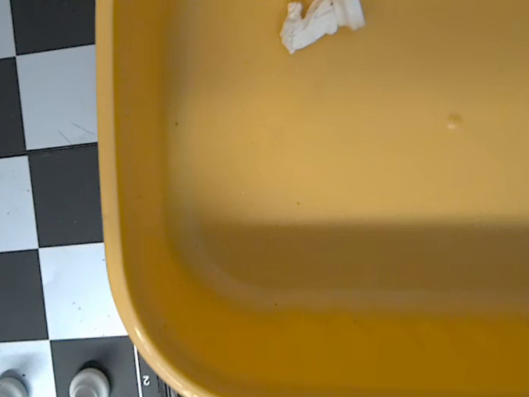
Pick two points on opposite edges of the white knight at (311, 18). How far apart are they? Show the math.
Physical span: about 3.1 cm
Edge pixels: (281, 30), (362, 0)
Span in the image = sqrt((362 - 281)^2 + (30 - 0)^2) = 86 px
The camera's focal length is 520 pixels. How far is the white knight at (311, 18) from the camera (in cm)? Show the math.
Depth = focal length * physical span / span in the image = 520 * 3.1 / 86 = 18.7 cm
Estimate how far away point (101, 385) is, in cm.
20.3
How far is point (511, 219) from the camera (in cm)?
19.8
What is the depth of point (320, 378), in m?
0.165
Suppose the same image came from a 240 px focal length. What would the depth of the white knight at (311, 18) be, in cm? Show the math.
Depth = focal length * physical span / span in the image = 240 * 3.1 / 86 = 8.7 cm
